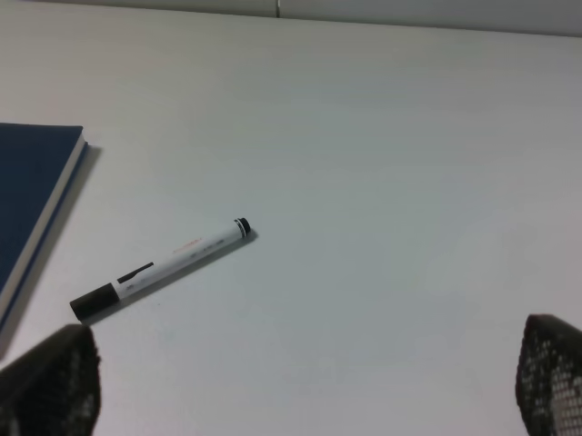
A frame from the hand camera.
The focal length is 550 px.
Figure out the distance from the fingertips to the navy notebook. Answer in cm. about 42.7 cm
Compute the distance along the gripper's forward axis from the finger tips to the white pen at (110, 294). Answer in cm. about 25.1 cm
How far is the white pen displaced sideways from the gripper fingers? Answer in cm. 13.3 cm to the left
